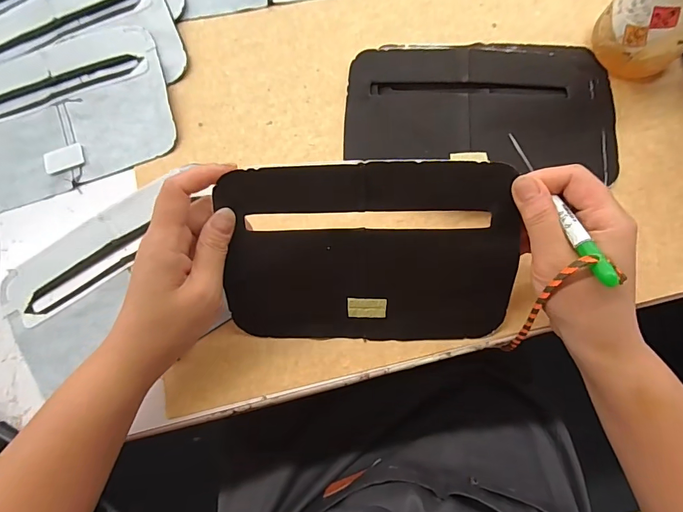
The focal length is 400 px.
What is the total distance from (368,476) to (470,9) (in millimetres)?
429

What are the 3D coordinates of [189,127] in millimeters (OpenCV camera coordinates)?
(-128, -109, 344)

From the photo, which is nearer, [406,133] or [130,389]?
[130,389]

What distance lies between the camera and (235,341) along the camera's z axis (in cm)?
30.7

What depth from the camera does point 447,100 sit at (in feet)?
1.044

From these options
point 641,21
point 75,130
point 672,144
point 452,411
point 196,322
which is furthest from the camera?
point 452,411

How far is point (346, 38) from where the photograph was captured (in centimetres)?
34.9

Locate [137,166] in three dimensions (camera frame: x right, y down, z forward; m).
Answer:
(-0.169, -0.074, 0.340)

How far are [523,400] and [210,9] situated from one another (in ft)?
1.739

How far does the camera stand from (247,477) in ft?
1.379

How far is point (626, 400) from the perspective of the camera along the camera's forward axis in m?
0.235

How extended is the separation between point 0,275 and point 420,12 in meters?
0.410

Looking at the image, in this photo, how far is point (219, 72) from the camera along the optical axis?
35.3 cm

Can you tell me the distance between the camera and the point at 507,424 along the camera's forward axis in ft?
1.482

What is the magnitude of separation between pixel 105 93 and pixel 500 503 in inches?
19.93

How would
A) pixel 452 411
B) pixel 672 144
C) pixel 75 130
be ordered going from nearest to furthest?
pixel 672 144, pixel 75 130, pixel 452 411

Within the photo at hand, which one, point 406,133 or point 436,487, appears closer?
point 406,133

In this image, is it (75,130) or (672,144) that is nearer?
(672,144)

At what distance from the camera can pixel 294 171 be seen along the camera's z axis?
0.253 meters

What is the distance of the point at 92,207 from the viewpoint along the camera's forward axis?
1.102 ft

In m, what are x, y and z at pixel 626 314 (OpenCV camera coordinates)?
(0.162, 0.033, 0.224)

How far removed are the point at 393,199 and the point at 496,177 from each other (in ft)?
0.208

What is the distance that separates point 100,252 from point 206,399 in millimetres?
145
